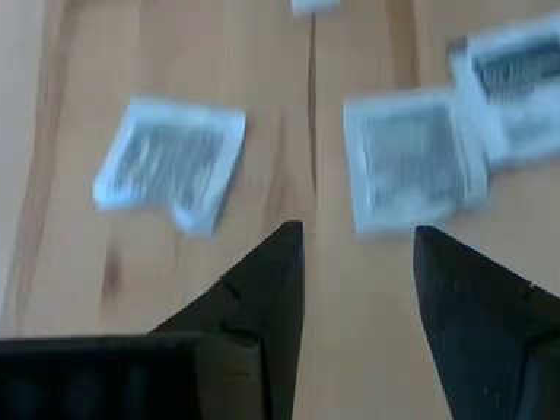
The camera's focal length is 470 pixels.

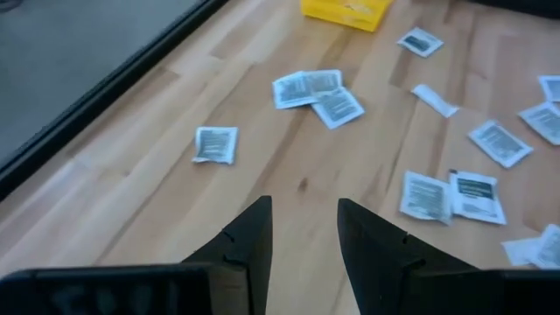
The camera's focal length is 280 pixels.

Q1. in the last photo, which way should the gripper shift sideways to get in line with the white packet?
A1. right

